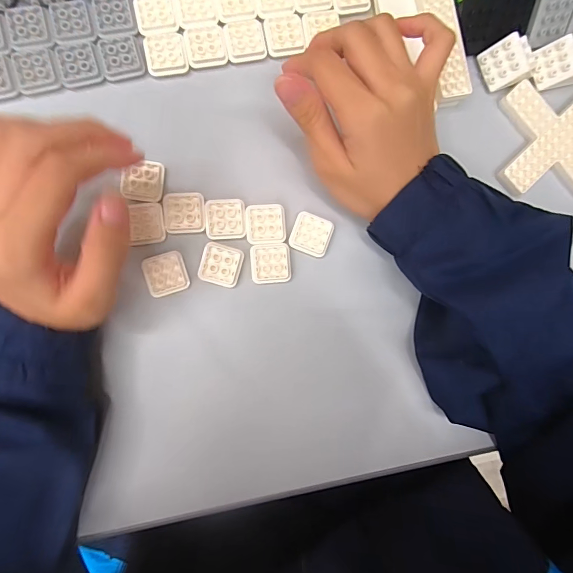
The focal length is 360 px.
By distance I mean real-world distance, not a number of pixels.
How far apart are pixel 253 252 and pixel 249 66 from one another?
135 millimetres

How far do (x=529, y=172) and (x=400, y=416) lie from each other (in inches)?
8.27

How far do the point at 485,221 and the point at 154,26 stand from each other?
0.836ft

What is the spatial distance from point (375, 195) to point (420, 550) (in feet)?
0.739

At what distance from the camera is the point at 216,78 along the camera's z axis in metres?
0.259

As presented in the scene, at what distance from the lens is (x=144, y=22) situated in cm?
24.9

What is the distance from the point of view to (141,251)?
248 millimetres

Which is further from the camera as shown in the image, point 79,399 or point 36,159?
point 79,399

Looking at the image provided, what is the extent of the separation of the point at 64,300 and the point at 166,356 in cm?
9.0

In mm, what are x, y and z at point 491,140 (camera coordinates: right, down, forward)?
(160, -114, 281)

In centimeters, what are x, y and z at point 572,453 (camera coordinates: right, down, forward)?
(18.4, 10.7, 23.2)

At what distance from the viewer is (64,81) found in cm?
24.5

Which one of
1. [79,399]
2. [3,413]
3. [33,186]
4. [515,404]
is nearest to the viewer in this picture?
[33,186]

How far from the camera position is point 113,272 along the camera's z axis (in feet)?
0.605

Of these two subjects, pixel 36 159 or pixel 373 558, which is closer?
pixel 36 159

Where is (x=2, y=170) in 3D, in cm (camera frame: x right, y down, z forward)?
(-12.5, -5.1, 15.9)

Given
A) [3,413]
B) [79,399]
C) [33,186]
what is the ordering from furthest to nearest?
[79,399] > [3,413] > [33,186]

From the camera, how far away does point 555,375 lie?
22.8 cm

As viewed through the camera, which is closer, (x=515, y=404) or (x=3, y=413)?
(x=3, y=413)

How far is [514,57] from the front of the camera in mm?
260

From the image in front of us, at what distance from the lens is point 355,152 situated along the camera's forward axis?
0.683ft

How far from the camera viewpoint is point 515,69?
26.1 cm

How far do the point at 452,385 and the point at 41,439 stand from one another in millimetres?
257
